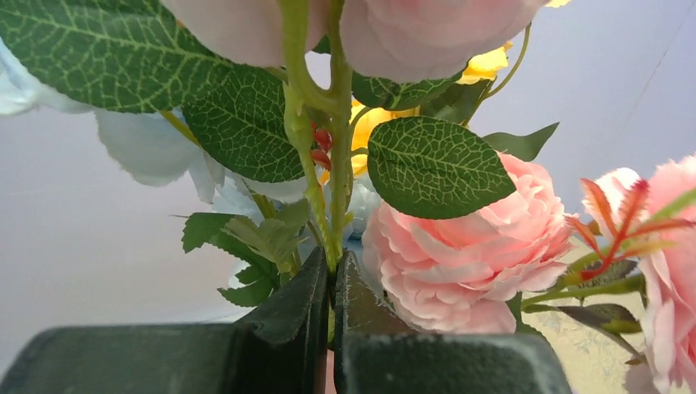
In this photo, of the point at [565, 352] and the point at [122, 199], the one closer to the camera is the point at [122, 199].
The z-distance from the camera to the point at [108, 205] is thirty-eight centimetres.
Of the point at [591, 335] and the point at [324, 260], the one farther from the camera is the point at [591, 335].
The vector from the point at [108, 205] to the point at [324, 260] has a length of thirty-six centimetres.
